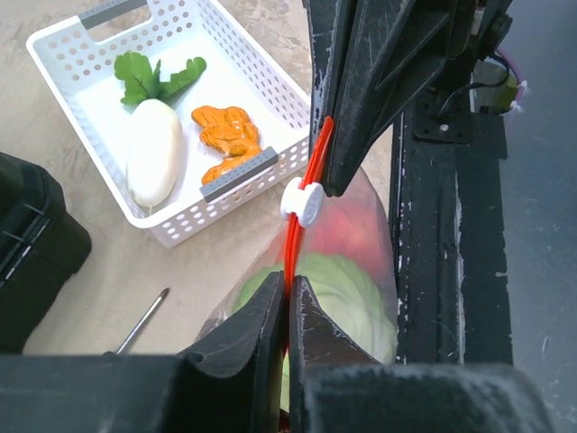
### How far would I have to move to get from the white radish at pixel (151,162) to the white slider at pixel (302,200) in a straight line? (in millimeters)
319 millimeters.

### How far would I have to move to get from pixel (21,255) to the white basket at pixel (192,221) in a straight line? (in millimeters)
143 millimeters.

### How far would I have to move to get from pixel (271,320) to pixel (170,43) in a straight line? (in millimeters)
533 millimeters.

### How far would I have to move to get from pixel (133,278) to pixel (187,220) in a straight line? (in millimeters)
87 millimeters.

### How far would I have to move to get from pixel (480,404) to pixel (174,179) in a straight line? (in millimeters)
424 millimeters.

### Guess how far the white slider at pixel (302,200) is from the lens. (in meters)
0.130 meters.

